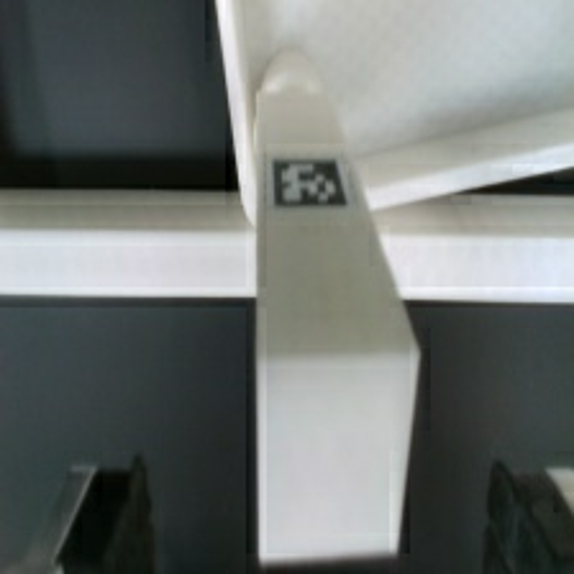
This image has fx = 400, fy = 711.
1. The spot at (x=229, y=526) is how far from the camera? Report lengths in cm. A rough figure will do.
Close to 28 centimetres.
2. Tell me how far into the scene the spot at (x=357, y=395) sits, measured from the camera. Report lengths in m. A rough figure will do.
I'd say 0.07 metres.
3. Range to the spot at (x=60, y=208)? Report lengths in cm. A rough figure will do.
Approximately 21 centimetres.
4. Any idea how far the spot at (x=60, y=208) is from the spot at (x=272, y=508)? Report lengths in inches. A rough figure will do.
About 7 inches, straight-line.
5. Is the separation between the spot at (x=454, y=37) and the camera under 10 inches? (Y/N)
Y
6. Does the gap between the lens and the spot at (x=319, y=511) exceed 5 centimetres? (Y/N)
Y
